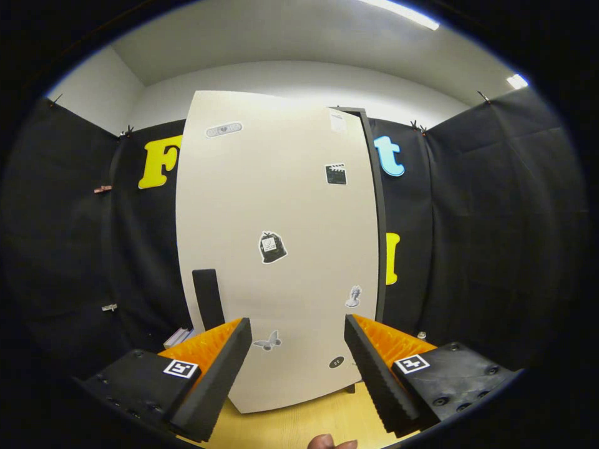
- distance from camera to the point at x=159, y=158?
- It's 85.7 cm away.
- Length of the straight line joining the point at x=397, y=142 and the point at x=388, y=243?
- Roughly 62.5 cm.
- What distance separates the point at x=332, y=88 from the camera?
- Looks like 97.2 cm.
- Need depth of the point at x=388, y=243 from the camera.
- It's about 88.4 cm away.
- Find the distance between the point at x=168, y=214 and the camera.
- Around 82.5 cm.
- What distance separates the point at x=440, y=265 from the camera?
- The camera is 86.2 cm from the point at x=440, y=265.
